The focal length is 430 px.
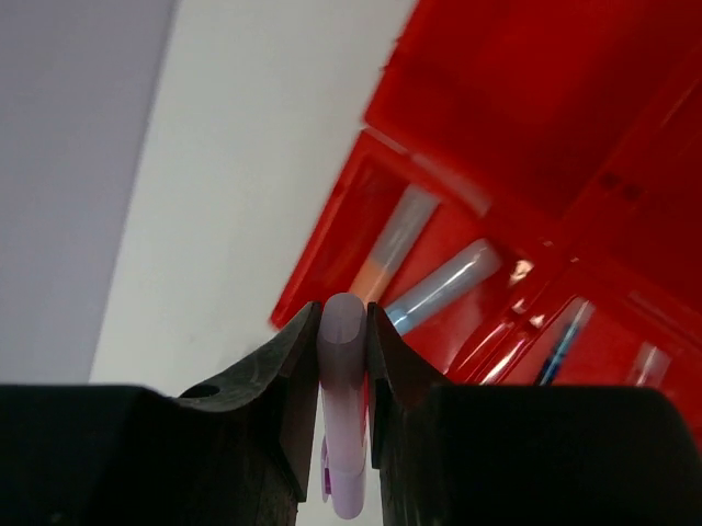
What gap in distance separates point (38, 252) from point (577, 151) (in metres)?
0.495

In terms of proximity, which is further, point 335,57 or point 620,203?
point 335,57

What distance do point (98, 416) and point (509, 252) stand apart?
26.7cm

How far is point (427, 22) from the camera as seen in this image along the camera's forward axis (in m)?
0.204

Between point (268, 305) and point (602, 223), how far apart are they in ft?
0.960

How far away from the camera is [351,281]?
319 millimetres

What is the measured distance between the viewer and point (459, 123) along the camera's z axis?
27.3 centimetres

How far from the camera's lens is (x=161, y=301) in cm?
48.4

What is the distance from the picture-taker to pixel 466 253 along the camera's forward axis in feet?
0.895

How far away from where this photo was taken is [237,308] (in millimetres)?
419

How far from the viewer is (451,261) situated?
0.281 metres

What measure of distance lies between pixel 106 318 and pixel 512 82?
1.796ft

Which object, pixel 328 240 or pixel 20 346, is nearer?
pixel 328 240

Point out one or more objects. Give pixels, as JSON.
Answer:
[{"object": "smooth lilac marker", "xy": [342, 438]}]

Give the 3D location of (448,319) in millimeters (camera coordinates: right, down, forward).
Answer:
(61, 42, 302)

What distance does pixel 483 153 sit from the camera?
272mm

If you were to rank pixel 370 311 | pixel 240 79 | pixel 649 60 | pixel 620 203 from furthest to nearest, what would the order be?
pixel 240 79
pixel 649 60
pixel 620 203
pixel 370 311

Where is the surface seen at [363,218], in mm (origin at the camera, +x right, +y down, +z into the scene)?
(2, -26, 270)
